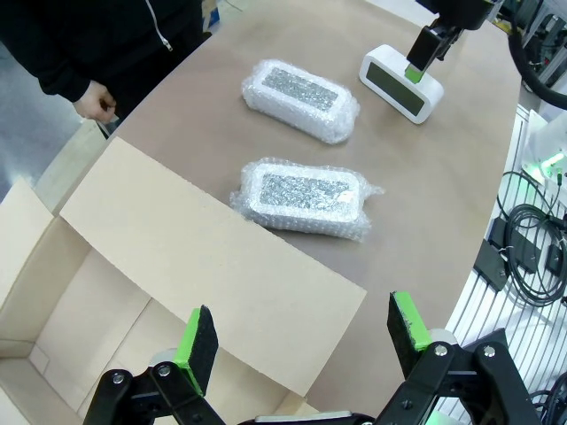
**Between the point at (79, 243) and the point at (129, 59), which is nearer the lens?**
the point at (79, 243)

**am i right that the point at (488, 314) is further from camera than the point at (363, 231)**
yes

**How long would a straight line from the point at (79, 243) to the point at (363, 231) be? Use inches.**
16.6 inches

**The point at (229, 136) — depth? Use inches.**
20.3 inches

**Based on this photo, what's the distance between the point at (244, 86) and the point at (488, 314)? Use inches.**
25.6 inches

